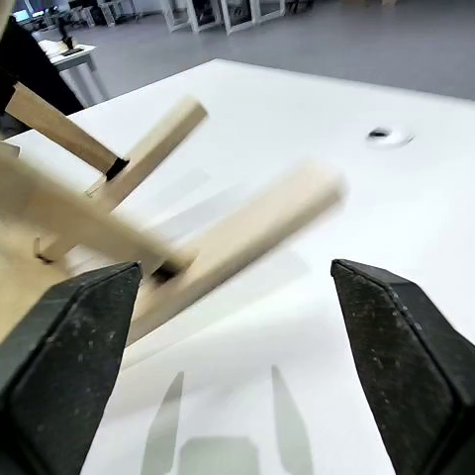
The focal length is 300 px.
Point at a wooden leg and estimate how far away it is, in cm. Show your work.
Location: (45, 126)
Endpoints: (54, 140), (68, 119)
Apparent span = √((68 − 54)² + (140 − 119)²) = 25 px
Physical span ≈ 2.1 cm
Distance from the camera = focal length × physical span ÷ apparent span = 300 × 2.1 ÷ 25 = 25.2 cm
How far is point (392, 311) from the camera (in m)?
0.07
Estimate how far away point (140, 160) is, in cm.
27.3
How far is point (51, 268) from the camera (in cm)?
23.3
